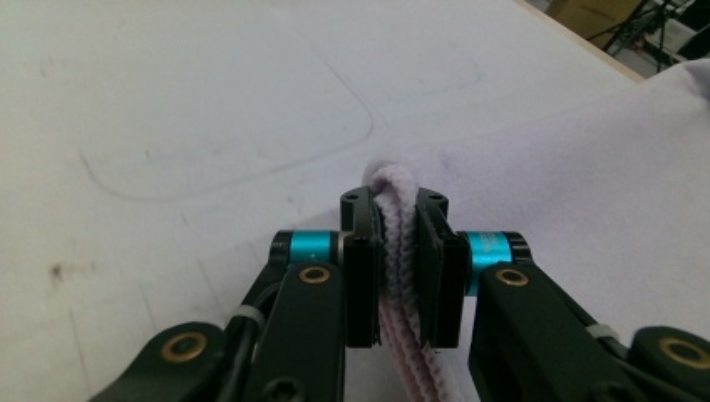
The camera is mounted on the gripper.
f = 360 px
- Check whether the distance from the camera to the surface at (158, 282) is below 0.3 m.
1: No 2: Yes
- 2
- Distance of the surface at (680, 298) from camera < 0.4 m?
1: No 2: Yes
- 2
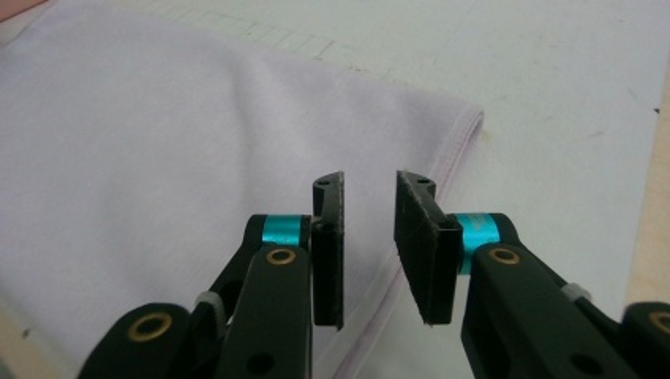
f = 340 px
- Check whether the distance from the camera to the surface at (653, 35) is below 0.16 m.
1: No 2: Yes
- 1
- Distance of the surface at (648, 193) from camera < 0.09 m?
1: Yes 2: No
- 2
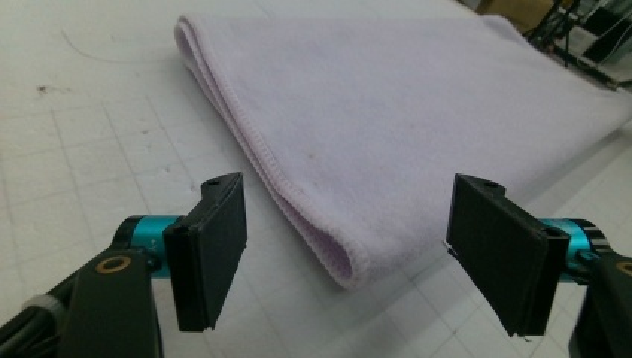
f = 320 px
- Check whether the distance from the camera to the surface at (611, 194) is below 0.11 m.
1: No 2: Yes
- 1
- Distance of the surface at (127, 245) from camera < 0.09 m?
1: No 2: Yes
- 2
